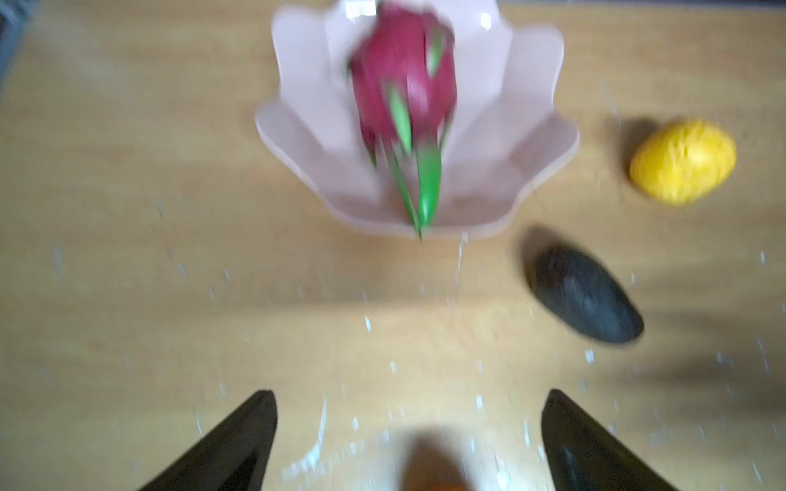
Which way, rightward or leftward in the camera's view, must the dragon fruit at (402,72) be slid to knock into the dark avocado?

rightward

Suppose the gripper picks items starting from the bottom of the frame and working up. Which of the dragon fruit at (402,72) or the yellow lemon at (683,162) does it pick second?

the dragon fruit

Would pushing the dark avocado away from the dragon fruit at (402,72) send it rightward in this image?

yes

